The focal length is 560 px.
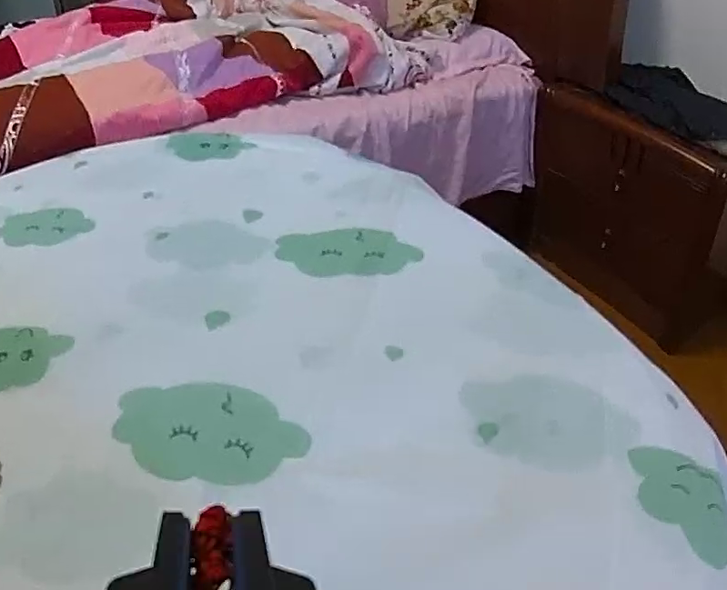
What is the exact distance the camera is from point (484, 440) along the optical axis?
18.1cm

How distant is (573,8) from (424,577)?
145.5 cm

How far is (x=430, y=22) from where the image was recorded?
4.326ft

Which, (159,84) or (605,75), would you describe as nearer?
(159,84)

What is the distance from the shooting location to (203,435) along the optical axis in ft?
0.59

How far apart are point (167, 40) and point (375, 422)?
109.2cm

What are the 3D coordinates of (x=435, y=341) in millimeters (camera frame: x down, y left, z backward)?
(17, -29, -220)

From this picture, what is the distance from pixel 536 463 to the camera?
172 mm

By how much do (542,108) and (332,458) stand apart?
1.32 metres

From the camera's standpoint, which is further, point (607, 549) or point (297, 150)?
point (297, 150)

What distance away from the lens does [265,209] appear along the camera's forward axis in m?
0.30

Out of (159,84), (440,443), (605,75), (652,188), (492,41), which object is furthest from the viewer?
(492,41)

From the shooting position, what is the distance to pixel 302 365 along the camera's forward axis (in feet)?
0.69

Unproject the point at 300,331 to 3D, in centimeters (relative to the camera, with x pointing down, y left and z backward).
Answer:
(1.5, 2.5, -22.5)

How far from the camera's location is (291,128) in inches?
37.38

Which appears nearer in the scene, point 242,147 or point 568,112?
point 242,147

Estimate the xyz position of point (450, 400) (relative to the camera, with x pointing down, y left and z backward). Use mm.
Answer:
(36, -32, -196)

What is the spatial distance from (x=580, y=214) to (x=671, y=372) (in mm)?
426

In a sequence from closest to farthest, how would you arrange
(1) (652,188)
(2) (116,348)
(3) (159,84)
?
(2) (116,348)
(3) (159,84)
(1) (652,188)

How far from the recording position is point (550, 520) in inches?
6.05

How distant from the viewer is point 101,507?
153 mm

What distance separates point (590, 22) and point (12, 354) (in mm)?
1439

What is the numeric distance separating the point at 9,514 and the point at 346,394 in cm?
12.5
